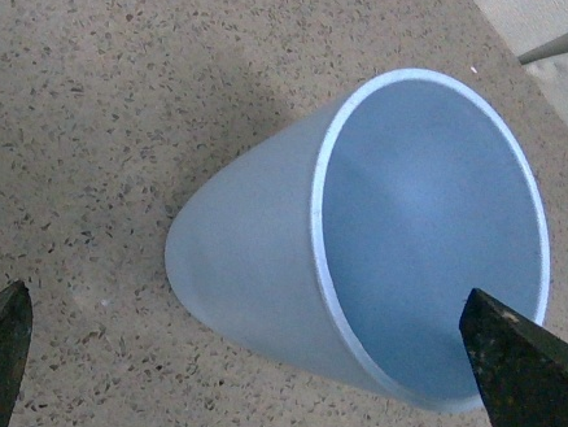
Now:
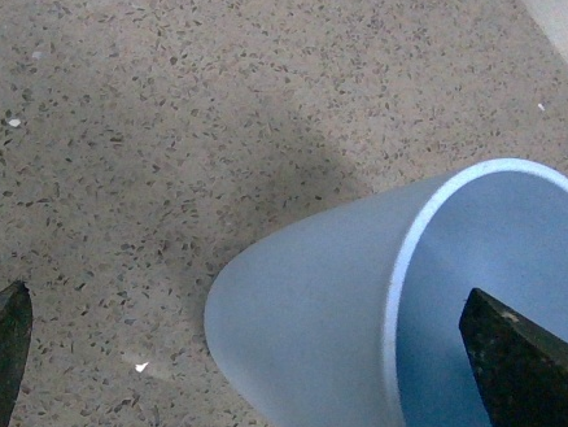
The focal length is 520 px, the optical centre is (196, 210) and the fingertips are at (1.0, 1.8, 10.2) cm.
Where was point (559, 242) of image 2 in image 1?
[471, 153]
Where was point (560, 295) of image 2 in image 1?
[476, 204]
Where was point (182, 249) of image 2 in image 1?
[142, 193]
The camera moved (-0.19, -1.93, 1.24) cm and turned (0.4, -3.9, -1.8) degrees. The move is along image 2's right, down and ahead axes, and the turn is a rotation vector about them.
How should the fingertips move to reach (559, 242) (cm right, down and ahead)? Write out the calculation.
Match in image 1: (471, 153)
Lens distortion: small
Corrected for the turn = (471, 153) rotated by (-0.4, 3.9, 1.8) degrees = (520, 164)
Shift in y = 164 - 242 = -78 px
Pixels from centre = 164 - 210 = -46 px
Depth = (focal length * move down - pixels from centre * move ahead) / shift = (520 * (-1.93) - (-46) * 1.24) / (-78) = (-1003.6 - (-57.04)) / (-78) = -946.56 / (-78) = 12.1 cm
Right of the camera ≈ 8.6 cm
Down from the camera ≈ 0.7 cm
Offset = (right, down, depth) - fingertips = (8.6, 0.7, 12.1) - (1.0, 1.8, 10.2) = (7.6, -1.1, 1.9) cm
If I closed now, would that point be between the fingertips? no
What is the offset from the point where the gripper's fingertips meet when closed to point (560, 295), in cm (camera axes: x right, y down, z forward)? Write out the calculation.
Match in image 1: (476, 204)
Lens distortion: small
Corrected for the turn = (476, 204) rotated by (-0.4, 3.9, 1.8) degrees = (523, 217)
Shift in y = 217 - 295 = -78 px
Pixels from centre = 217 - 210 = 7 px
Depth = (focal length * move down - pixels from centre * move ahead) / shift = (520 * (-1.93) - 7 * 1.24) / (-78) = (-1003.6 - 8.68) / (-78) = -1012.28 / (-78) = 13.0 cm
Right of the camera ≈ 9.3 cm
Down from the camera ≈ 2.1 cm
Offset = (right, down, depth) - fingertips = (9.3, 2.1, 13.0) - (1.0, 1.8, 10.2) = (8.3, 0.3, 2.8) cm
If I closed now, would that point be between the fingertips? no
